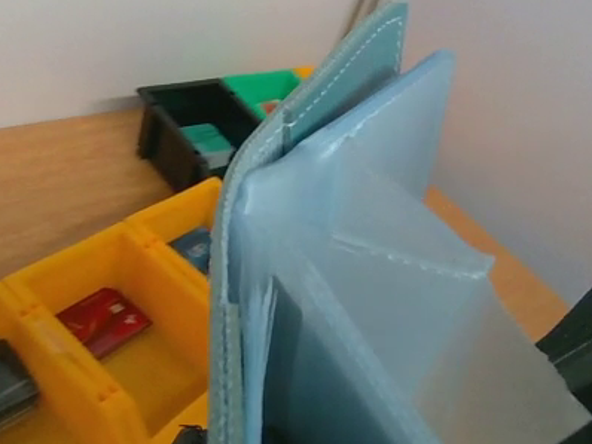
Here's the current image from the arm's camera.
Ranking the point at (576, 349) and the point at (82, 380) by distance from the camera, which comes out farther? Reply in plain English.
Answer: The point at (82, 380).
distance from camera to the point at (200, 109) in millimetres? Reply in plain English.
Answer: Close to 720 mm.
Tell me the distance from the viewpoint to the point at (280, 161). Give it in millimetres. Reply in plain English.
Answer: It's roughly 93 mm from the lens.
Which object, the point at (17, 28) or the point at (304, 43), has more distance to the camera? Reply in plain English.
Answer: That would be the point at (304, 43).
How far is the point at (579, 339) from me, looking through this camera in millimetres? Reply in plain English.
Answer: Approximately 134 mm.
